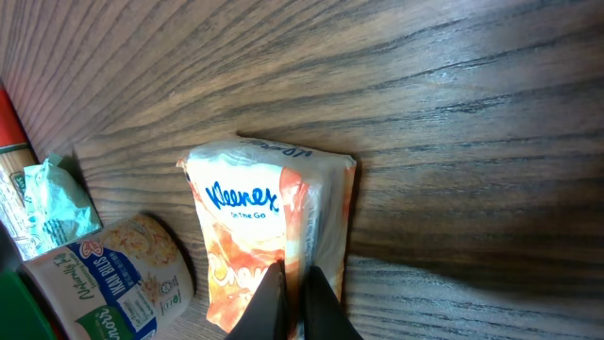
From the camera's viewpoint, the closer of the spot at [394, 297] and the spot at [576, 184] is the spot at [576, 184].
As the crow flies, the spot at [394, 297] to the spot at [366, 60] is 0.072 m.
Along the camera's viewing axis, the spot at [524, 194] is 0.067 m out.
From the spot at [506, 261] to the spot at [536, 130] it is 0.032 m.
